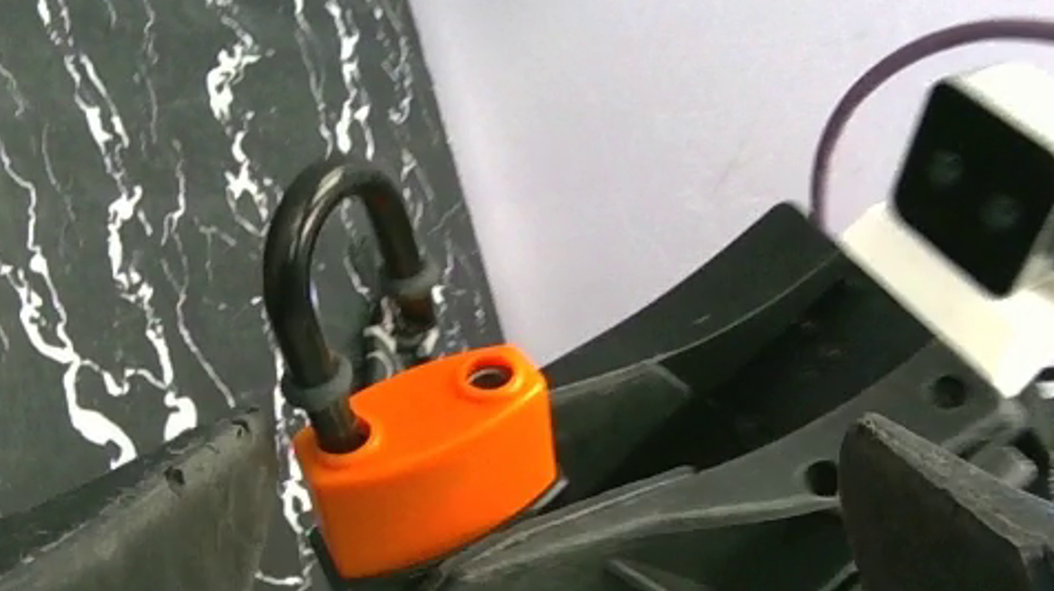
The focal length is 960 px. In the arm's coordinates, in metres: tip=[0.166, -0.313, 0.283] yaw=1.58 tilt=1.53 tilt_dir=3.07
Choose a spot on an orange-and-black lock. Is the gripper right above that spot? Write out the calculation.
Orange-and-black lock: at (426, 446)
Going straight down, the gripper lands at: (474, 454)
Offset right in the picture: about -0.004 m
Offset up in the picture: about 0.001 m
Picture right, in the arm's axes = (cos(yaw), sin(yaw)) = (cos(1.58), sin(1.58)) = (-0.009, 1.000)
Picture up, in the arm's axes = (-sin(yaw), cos(yaw)) = (-1.000, -0.009)
Move = offset right * picture right + offset up * picture up = -0.004 * (-0.009, 1.000) + 0.001 * (-1.000, -0.009) = (-0.001, -0.004) m
Goal = tip + move = (0.166, -0.313) + (-0.001, -0.004) = (0.165, -0.317) m
Length of the move = sqrt((-0.001)^2 + (-0.004)^2) = 0.004 m
Lined up (within 0.02 m)? 0.004 < 0.02, so yes
